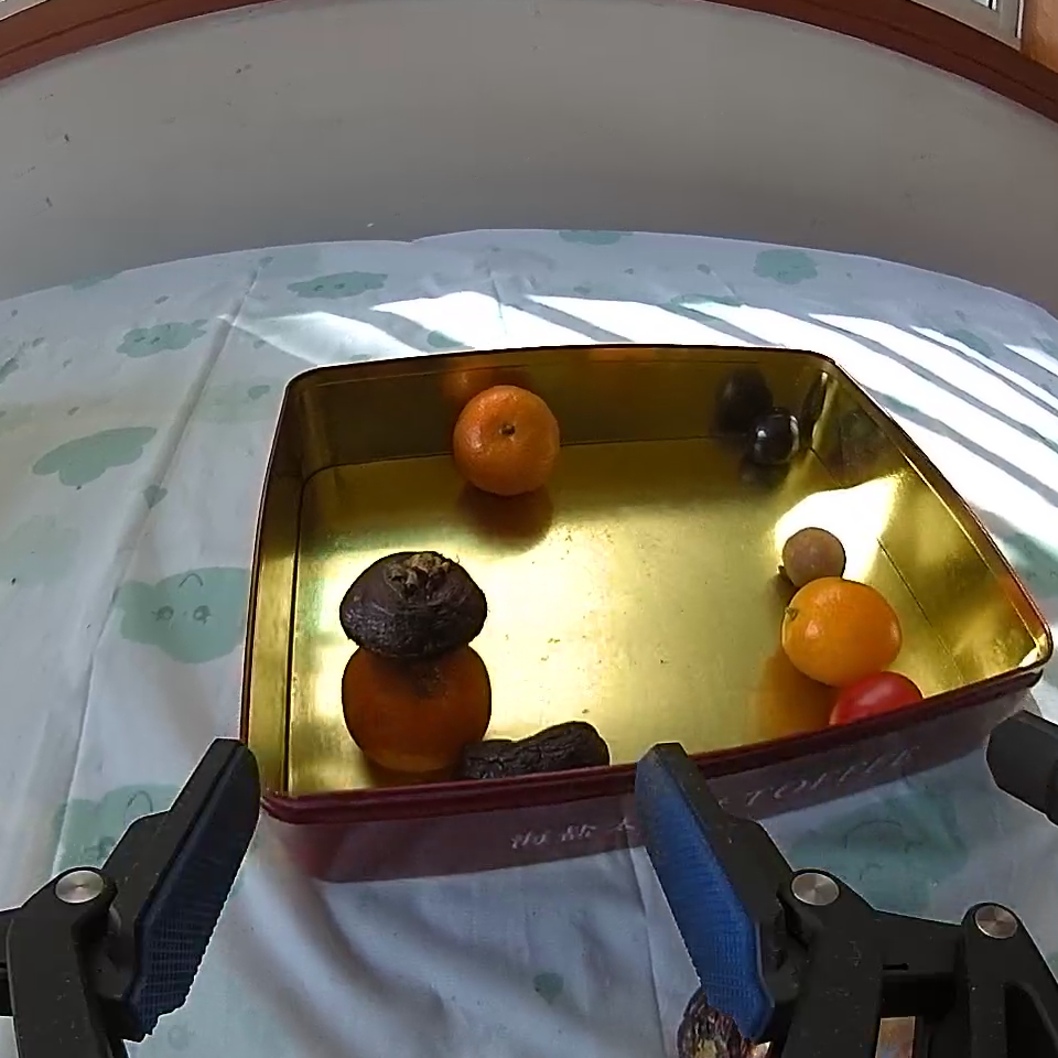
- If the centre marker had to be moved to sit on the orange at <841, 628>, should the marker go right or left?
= right
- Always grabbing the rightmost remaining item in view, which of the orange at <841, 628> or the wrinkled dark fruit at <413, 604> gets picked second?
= the wrinkled dark fruit
